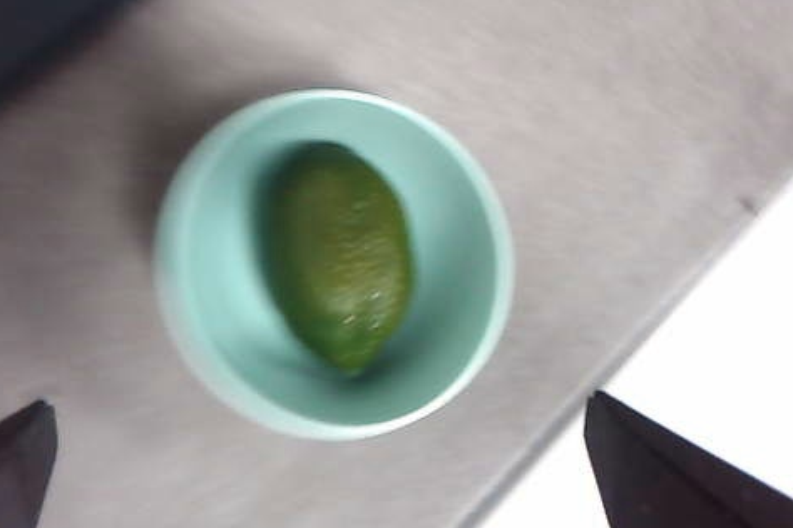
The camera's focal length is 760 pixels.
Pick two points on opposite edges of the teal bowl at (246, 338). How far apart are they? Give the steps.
Actual span ≈ 12.5 cm
Opposite edges: (253, 104), (413, 422)
Apparent span = sqrt((413 - 253)^2 + (422 - 104)^2) = 356 px
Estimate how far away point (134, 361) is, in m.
0.30
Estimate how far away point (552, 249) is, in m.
0.34
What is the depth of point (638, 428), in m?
0.11
